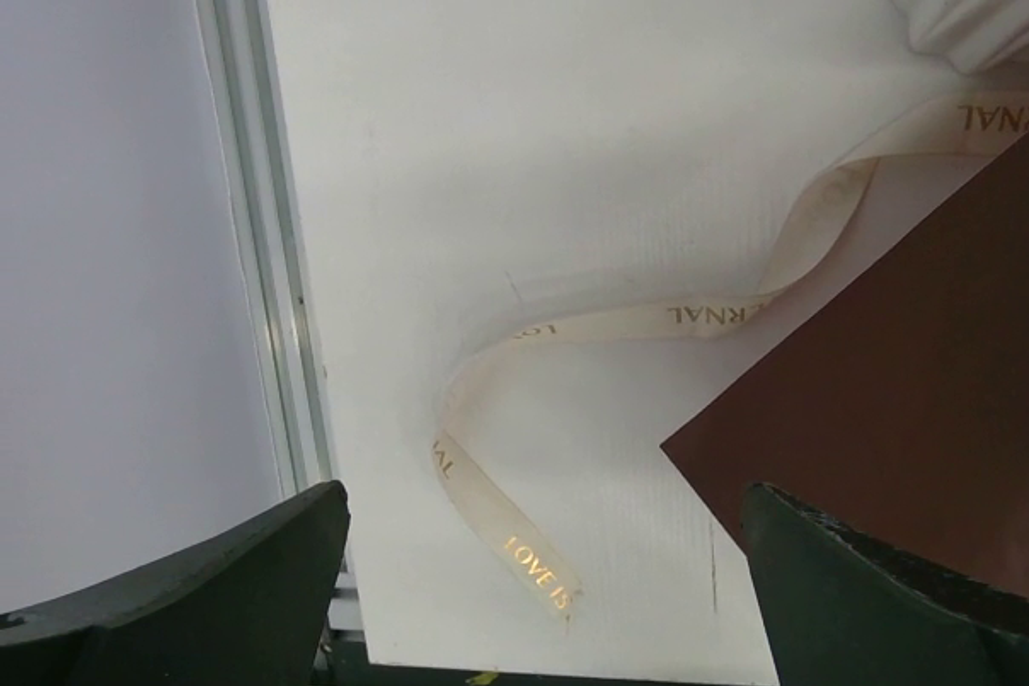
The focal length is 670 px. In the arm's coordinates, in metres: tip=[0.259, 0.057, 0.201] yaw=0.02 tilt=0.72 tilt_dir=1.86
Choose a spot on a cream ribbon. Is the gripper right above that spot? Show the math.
Cream ribbon: pixel (982, 123)
Spot straight below the gripper: (634, 378)
Error right in the image ≈ 0.140 m
Error up in the image ≈ 0.111 m
Image right, in the arm's axes = (cos(yaw), sin(yaw)) = (cos(0.02), sin(0.02)) = (1.000, 0.020)
Image up, in the arm's axes = (-sin(yaw), cos(yaw)) = (-0.020, 1.000)
Move = error right · image right + error up · image up = 0.140 · (1.000, 0.020) + 0.111 · (-0.020, 1.000) = (0.138, 0.114) m
Goal = tip + move = (0.259, 0.057) + (0.138, 0.114) = (0.397, 0.171) m
Distance to move = √(0.138² + 0.114²) = 0.179 m
Lined up (within 0.02 m)? 0.179 ≥ 0.02, so no
